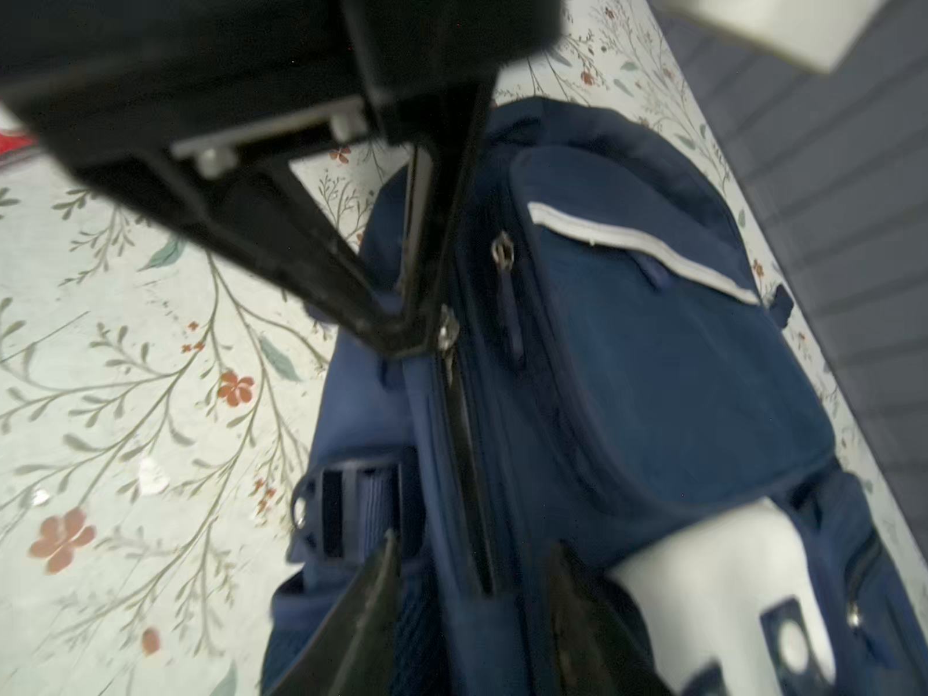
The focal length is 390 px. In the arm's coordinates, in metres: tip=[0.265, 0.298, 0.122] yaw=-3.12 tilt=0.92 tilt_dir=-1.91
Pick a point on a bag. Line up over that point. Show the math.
Bag: at (655, 419)
Going straight down, the gripper lands at: (462, 559)
Gap right in the picture: about 0.078 m
Gap up in the picture: about 0.039 m
Picture right, in the arm's axes = (cos(yaw), sin(yaw)) = (cos(-3.12), sin(-3.12)) = (-1.000, -0.022)
Picture up, in the arm's axes = (-sin(yaw), cos(yaw)) = (0.022, -1.000)
Move = gap right * picture right + gap up * picture up = 0.078 * (-1.000, -0.022) + 0.039 * (0.022, -1.000) = (-0.077, -0.041) m
New position = tip + move = (0.265, 0.298) + (-0.077, -0.041) = (0.188, 0.257) m
Length of the move = sqrt((-0.077)^2 + (-0.041)^2) = 0.087 m
Lined up before moving (within 0.02 m)? 0.087 >= 0.02, so no
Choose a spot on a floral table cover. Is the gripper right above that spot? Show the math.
Floral table cover: at (133, 368)
Going straight down, the gripper lands at: (462, 559)
Gap right in the picture: about -0.109 m
Gap up in the picture: about 0.063 m
Picture right, in the arm's axes = (cos(yaw), sin(yaw)) = (cos(-3.12), sin(-3.12)) = (-1.000, -0.022)
Picture up, in the arm's axes = (-sin(yaw), cos(yaw)) = (0.022, -1.000)
Move = gap right * picture right + gap up * picture up = -0.109 * (-1.000, -0.022) + 0.063 * (0.022, -1.000) = (0.110, -0.061) m
New position = tip + move = (0.265, 0.298) + (0.110, -0.061) = (0.375, 0.237) m
Length of the move = sqrt(0.110^2 + (-0.061)^2) = 0.126 m
Lined up (within 0.02 m)? 0.126 >= 0.02, so no
